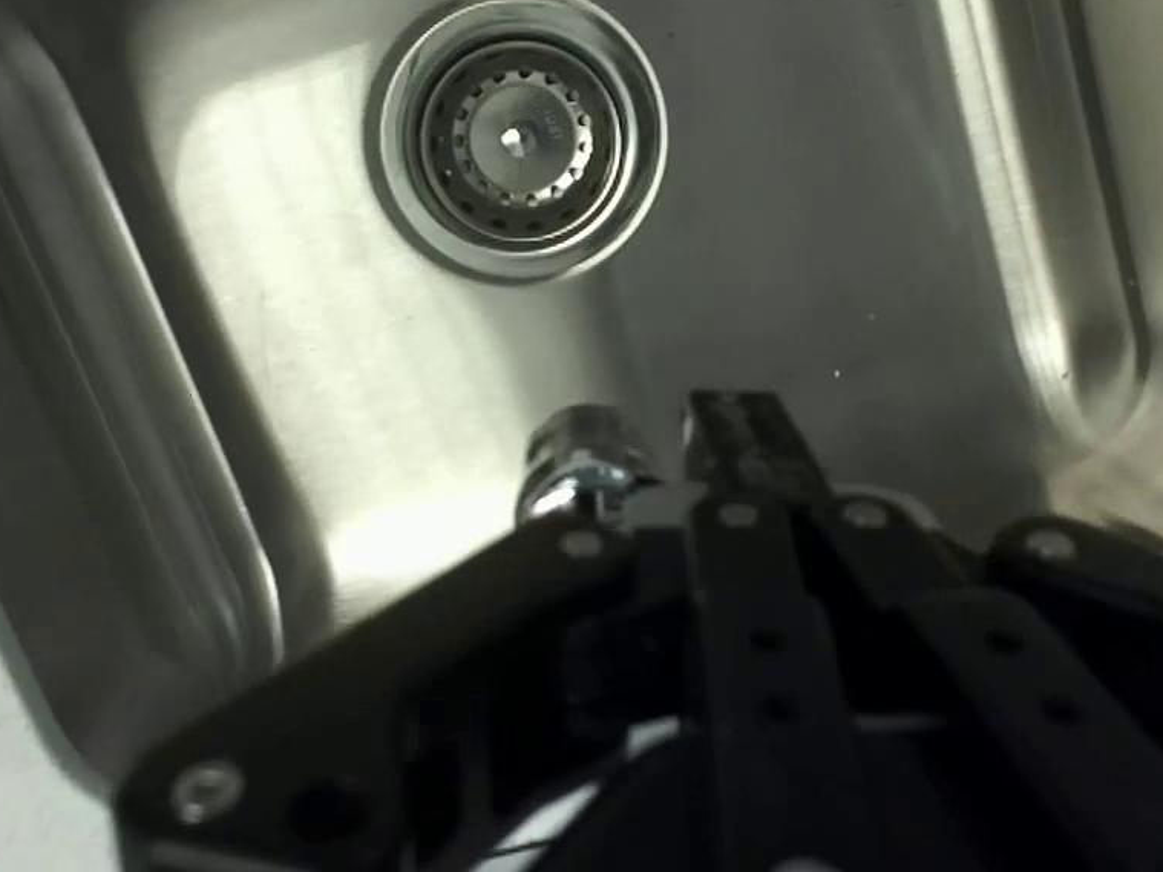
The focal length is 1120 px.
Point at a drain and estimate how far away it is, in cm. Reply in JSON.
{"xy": [521, 126], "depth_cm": 47.4}
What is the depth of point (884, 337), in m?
0.468
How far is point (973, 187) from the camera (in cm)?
44.0
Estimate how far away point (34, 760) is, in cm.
35.6
